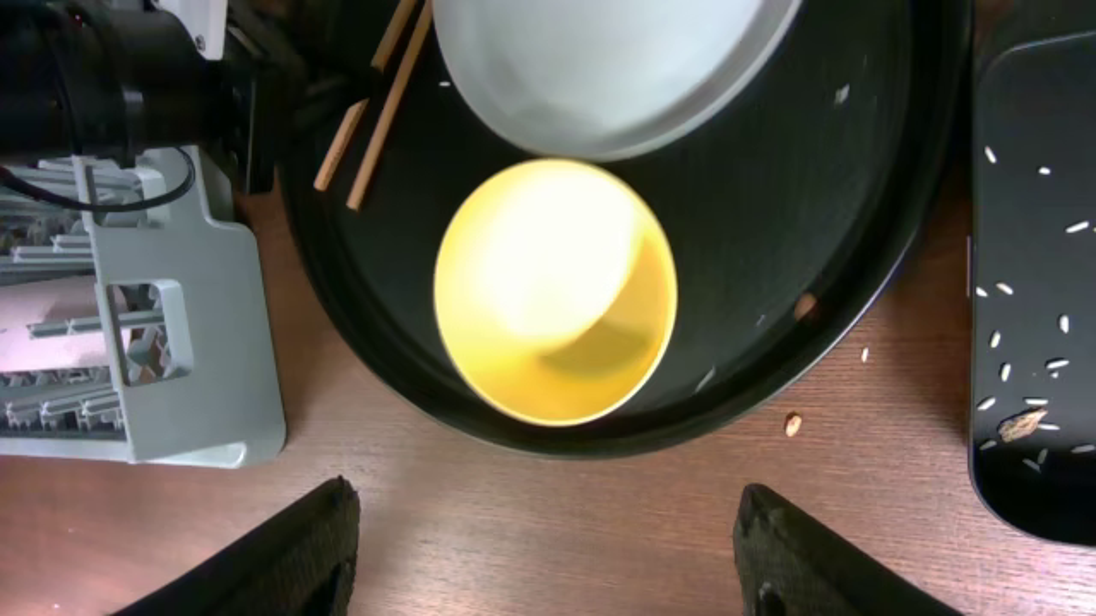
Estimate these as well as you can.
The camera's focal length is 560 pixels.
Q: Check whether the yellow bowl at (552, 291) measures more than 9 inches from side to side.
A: no
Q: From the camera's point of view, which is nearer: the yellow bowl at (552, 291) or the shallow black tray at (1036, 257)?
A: The shallow black tray sits closer.
